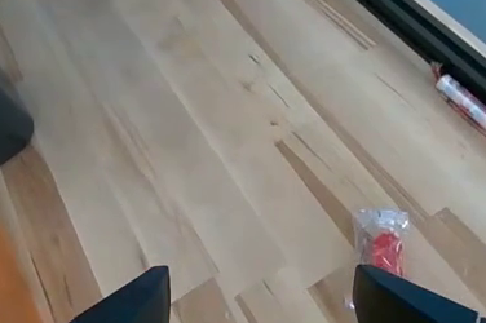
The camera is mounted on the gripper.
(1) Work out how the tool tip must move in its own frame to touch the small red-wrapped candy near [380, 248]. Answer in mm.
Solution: right by 93 mm, down by 69 mm, forward by 166 mm
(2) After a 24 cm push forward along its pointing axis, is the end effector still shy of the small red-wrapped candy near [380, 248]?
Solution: no
